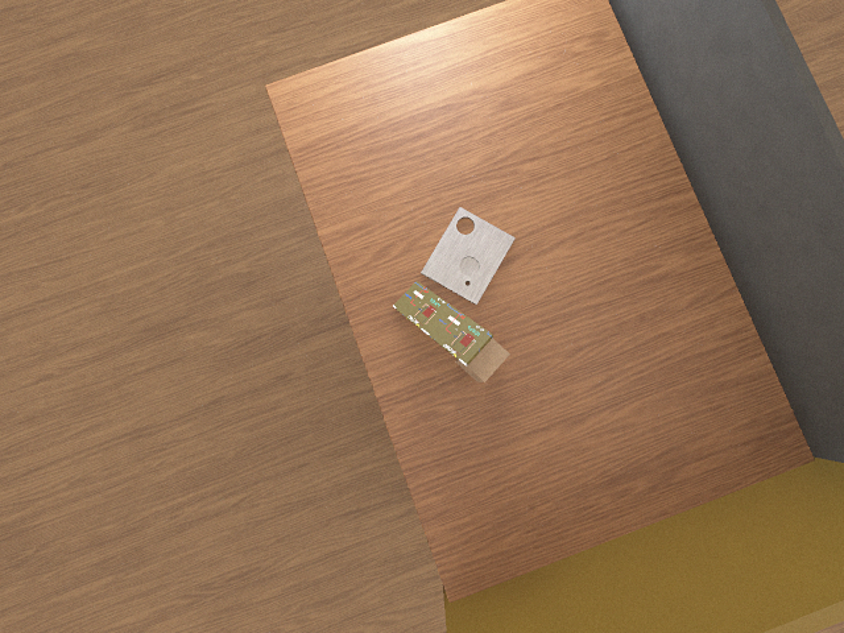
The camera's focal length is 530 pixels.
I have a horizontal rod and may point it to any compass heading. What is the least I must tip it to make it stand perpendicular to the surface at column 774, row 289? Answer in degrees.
Around 0°
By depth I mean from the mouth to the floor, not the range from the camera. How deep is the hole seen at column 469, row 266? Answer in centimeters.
Around 0.6 centimeters
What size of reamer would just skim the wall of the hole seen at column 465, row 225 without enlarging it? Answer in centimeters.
Around 3.6 centimeters
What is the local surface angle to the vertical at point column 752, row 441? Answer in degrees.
Around 90°
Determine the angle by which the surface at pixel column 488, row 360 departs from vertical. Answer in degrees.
Around 90°
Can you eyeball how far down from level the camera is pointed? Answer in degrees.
Around 83°
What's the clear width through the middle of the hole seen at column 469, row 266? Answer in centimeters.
Around 3.9 centimeters
